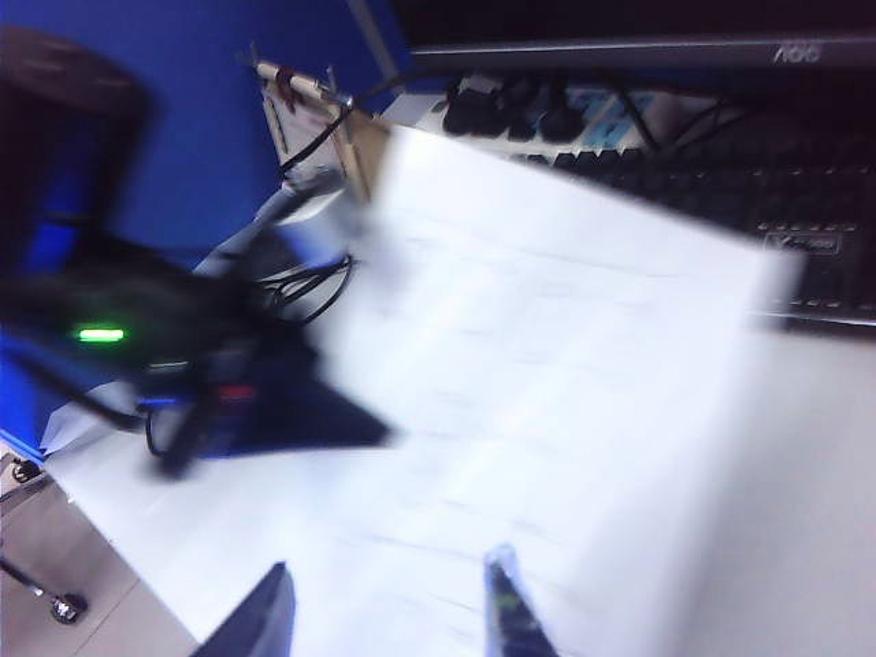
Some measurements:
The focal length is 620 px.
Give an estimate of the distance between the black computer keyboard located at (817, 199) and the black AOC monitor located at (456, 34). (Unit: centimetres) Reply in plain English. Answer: About 28.1 centimeters.
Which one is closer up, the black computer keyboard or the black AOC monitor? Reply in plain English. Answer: The black computer keyboard is closest.
